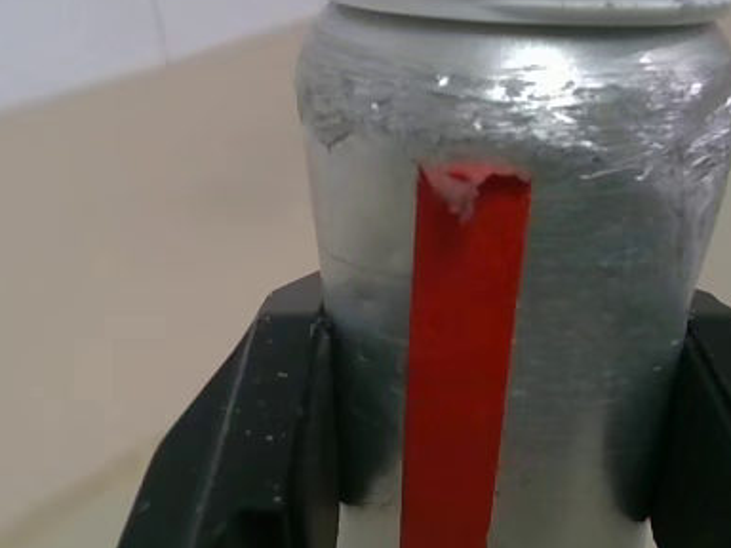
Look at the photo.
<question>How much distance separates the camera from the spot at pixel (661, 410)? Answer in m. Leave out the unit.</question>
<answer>0.075</answer>
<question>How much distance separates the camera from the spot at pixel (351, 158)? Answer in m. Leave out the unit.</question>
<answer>0.067</answer>
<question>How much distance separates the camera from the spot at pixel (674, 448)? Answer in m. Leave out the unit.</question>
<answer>0.076</answer>
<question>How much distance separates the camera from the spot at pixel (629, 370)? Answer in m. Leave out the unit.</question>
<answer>0.069</answer>
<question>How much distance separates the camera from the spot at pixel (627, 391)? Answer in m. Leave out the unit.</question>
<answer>0.070</answer>
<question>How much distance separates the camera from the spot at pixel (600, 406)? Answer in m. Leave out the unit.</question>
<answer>0.070</answer>
